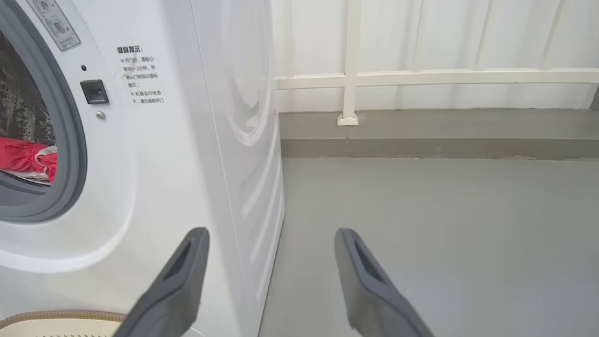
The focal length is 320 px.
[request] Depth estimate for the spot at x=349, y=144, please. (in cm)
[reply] 96.9cm
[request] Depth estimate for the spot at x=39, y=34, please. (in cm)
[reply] 24.2cm
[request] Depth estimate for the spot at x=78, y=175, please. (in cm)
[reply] 31.1cm
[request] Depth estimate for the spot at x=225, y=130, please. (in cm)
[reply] 32.7cm
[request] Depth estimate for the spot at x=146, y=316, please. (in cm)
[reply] 5.9cm
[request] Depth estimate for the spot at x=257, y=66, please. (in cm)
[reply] 43.1cm
